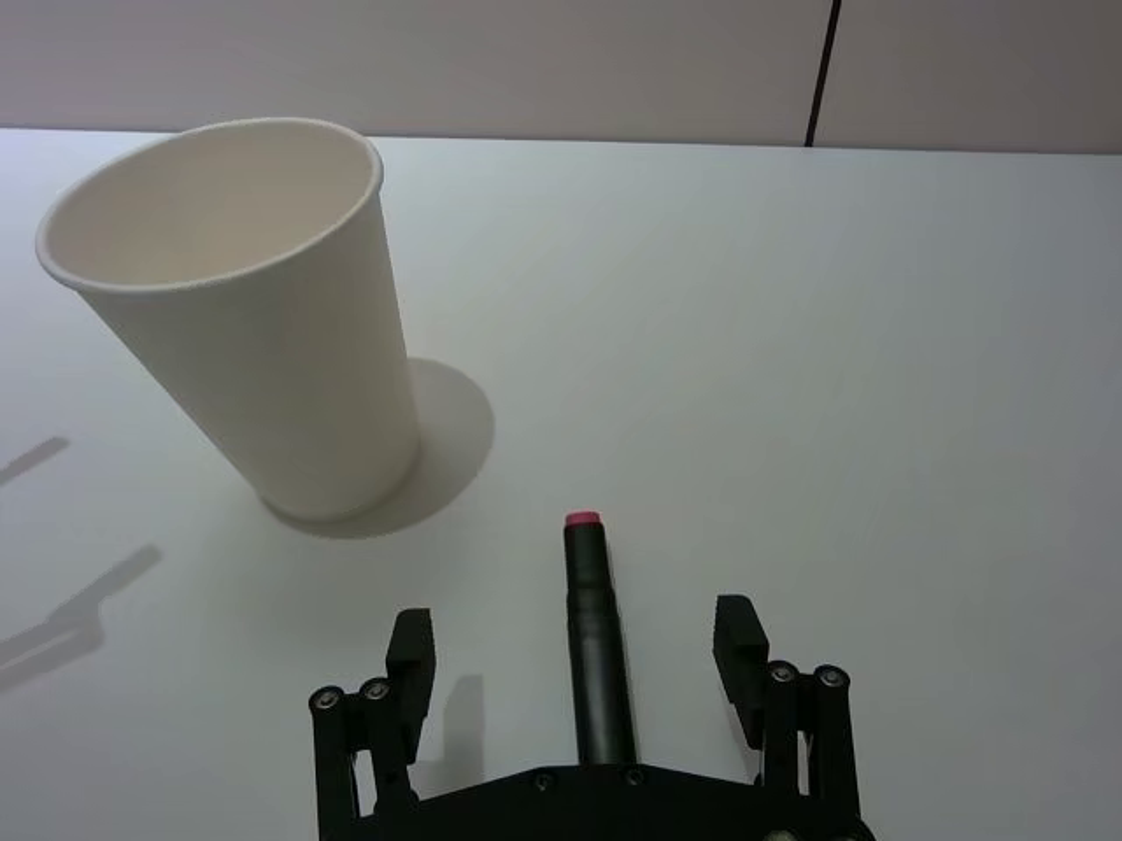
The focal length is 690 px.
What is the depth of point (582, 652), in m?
0.195
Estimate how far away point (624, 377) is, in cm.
28.7
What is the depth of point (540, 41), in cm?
38.9
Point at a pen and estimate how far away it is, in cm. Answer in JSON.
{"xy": [595, 650], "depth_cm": 19.4}
